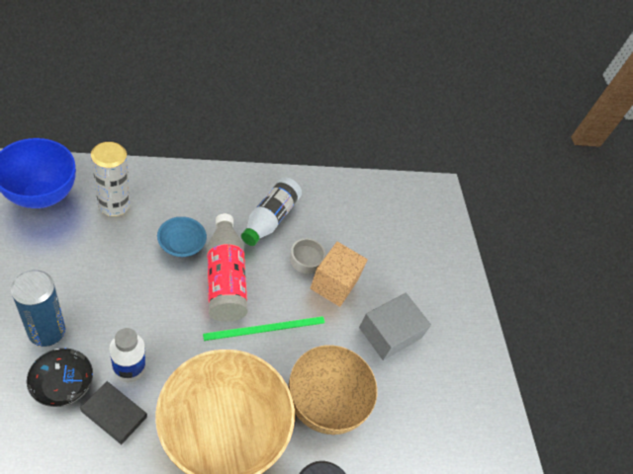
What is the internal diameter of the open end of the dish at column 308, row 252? 5.4 centimeters
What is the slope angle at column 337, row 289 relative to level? 90°
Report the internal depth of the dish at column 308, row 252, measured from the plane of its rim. 1.8 centimeters
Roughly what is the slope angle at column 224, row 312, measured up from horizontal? 90°
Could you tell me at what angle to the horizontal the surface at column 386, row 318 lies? 0°
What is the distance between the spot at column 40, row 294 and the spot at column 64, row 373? 14.4 centimeters
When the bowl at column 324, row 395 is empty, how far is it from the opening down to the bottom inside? 5.9 centimeters
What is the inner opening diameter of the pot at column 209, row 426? 17.5 centimeters
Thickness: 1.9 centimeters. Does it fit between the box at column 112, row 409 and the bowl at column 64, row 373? No
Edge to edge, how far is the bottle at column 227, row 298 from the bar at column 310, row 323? 1.4 centimeters
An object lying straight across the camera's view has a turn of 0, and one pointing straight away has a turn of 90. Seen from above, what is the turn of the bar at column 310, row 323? 15°
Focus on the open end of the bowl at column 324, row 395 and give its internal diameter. 12.7 centimeters
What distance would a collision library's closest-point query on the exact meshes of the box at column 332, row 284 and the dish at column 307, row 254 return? 0.5 centimeters
